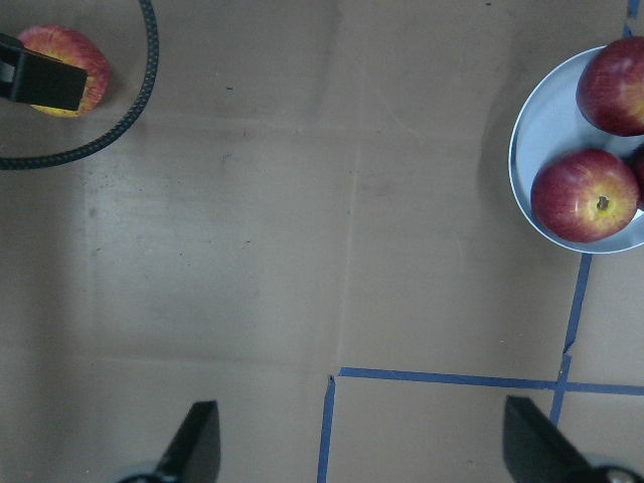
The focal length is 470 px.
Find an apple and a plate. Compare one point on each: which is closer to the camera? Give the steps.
Apple: pixel (585, 196), depth ≈ 36.9 cm
Plate: pixel (550, 126), depth ≈ 42.2 cm
Comparison: 36.9 < 42.2
Closer to the camera: apple
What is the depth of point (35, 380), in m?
0.47
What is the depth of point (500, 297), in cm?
46.2
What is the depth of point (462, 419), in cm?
48.9
